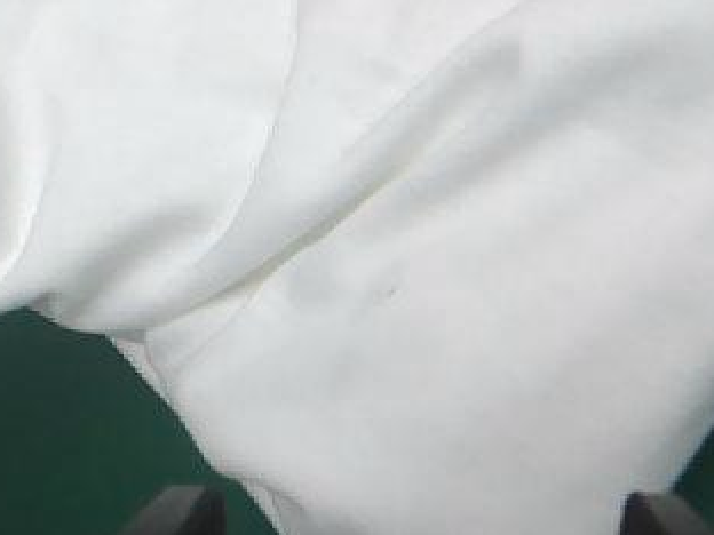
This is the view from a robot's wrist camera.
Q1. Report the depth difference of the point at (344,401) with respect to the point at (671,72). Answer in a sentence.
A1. How much farther the point at (344,401) is than the point at (671,72) from the camera: 3.1 centimeters.

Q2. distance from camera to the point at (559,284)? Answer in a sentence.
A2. The distance between the lens and the point at (559,284) is 20.1 centimeters.

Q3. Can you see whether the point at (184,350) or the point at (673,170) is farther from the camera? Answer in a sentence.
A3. Comparing the point at (673,170) and the point at (184,350), the more distant object is the point at (184,350).

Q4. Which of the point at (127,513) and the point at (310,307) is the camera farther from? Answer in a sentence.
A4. Between the point at (310,307) and the point at (127,513), the one that lies farther from the camera is the point at (127,513).

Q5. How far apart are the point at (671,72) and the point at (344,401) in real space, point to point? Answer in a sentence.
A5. A string stretched from the point at (671,72) to the point at (344,401) would measure 8.9 centimeters.

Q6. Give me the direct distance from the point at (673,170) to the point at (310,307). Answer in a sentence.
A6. The 3D distance between the point at (673,170) and the point at (310,307) comes to 8.0 centimeters.

